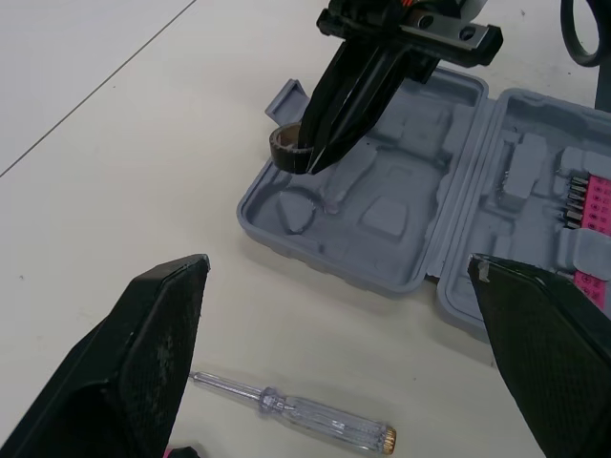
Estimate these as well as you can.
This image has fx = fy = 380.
Say whether pixel (500, 193) is located less than 40 cm from the camera that shot this.
Answer:
yes
I'm checking: the tool case seen at (381, 218) further than 46 cm from the camera?
Answer:
no
Which one is more in the foreground, pixel (579, 189) or pixel (277, 406)?
Answer:
The nearer one is pixel (277, 406).
Estimate the distance that separates pixel (567, 282) and the tool case seen at (381, 218).
Answer:
They're about 16.8 cm apart.
Distance from pixel (579, 189) to pixel (250, 348)?
Answer:
Straight line: 23.2 cm.
Is it pixel (567, 282) or pixel (536, 218) that's closer to the camera?
Answer:
Pixel (567, 282), by the look of it.
I'd like the distance from the camera to pixel (519, 244).
Answer:
The depth is 23.4 cm.
